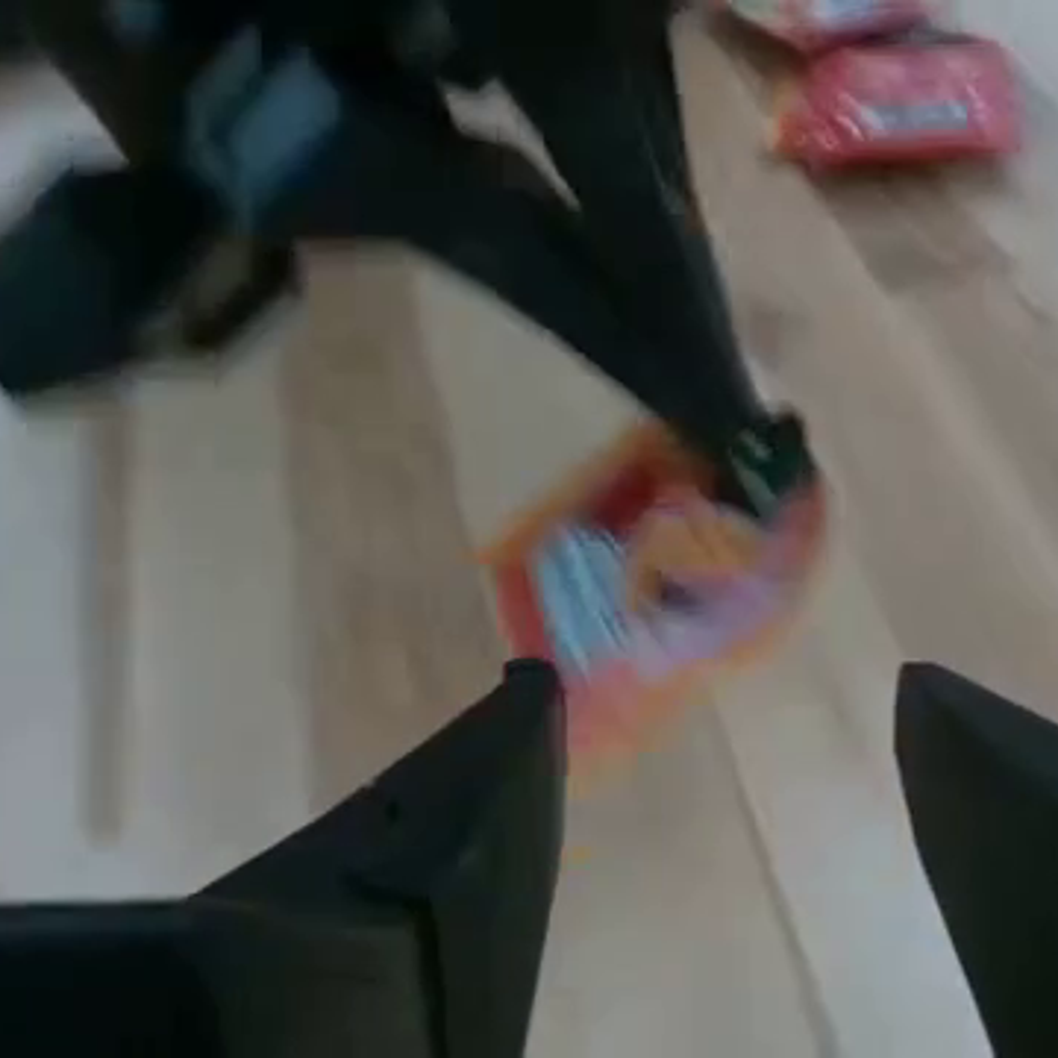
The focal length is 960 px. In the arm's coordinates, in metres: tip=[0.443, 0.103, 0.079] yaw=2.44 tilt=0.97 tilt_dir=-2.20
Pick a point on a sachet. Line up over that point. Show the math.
Sachet: at (656, 589)
Where the gripper would land: (741, 901)
Gap right in the image ≈ -0.011 m
Gap up in the image ≈ 0.032 m
Image right, in the arm's axes = (cos(yaw), sin(yaw)) = (cos(2.44), sin(2.44)) = (-0.764, 0.645)
Image up, in the arm's axes = (-sin(yaw), cos(yaw)) = (-0.645, -0.764)
Move = gap right * image right + gap up * image up = -0.011 * (-0.764, 0.645) + 0.032 * (-0.645, -0.764) = (-0.012, -0.032) m
New position = tip + move = (0.443, 0.103) + (-0.012, -0.032) = (0.431, 0.071) m
Distance to move = sqrt((-0.012)^2 + (-0.032)^2) = 0.034 m
Lined up already (within 0.02 m)? 0.034 >= 0.02, so no
